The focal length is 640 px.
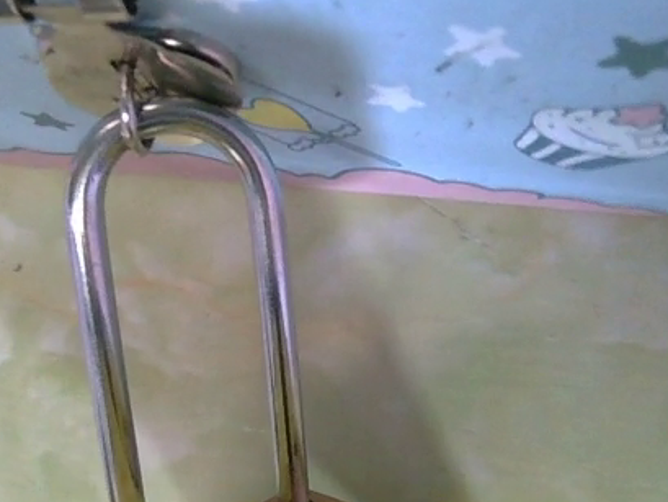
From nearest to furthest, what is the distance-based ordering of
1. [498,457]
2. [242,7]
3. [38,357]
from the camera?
[242,7] < [498,457] < [38,357]

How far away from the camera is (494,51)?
0.062 m

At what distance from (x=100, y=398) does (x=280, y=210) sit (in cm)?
3.6

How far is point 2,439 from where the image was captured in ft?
0.374

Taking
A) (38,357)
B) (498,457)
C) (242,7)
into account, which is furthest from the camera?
(38,357)

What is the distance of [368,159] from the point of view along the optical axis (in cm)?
9.5

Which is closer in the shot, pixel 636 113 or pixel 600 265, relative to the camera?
pixel 636 113

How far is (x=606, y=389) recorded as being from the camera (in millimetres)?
92

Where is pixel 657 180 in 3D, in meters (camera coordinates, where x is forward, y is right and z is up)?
(0.085, 0.043, 0.009)

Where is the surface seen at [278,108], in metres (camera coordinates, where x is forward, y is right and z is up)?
(0.083, -0.007, 0.018)

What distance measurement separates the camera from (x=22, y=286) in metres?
0.120

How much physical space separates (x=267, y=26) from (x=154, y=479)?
0.077 metres

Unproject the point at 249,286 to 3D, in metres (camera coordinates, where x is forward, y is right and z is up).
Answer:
(0.109, -0.014, -0.006)

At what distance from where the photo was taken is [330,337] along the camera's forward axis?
104mm

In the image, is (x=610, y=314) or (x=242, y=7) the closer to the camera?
(x=242, y=7)

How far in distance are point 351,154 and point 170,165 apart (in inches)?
1.58

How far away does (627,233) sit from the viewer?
96 millimetres

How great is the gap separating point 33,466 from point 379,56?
94mm

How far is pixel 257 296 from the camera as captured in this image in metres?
0.108

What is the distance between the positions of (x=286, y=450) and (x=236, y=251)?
3.9cm

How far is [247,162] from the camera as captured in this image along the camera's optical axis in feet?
0.257

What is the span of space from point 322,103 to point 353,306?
0.037 m

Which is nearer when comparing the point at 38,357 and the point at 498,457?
the point at 498,457
